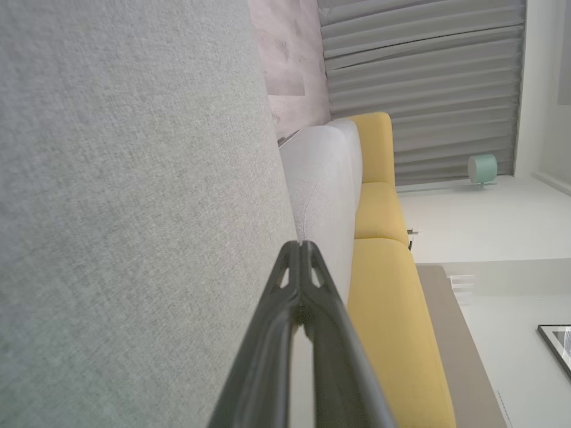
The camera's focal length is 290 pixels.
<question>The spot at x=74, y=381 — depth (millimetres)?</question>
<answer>104 mm</answer>
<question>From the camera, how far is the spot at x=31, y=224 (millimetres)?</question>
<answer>98 mm</answer>
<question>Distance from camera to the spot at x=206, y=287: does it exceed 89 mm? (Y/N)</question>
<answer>Y</answer>
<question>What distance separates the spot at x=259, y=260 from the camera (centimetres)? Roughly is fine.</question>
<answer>26 cm</answer>
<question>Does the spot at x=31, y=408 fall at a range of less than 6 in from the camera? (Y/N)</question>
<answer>Y</answer>
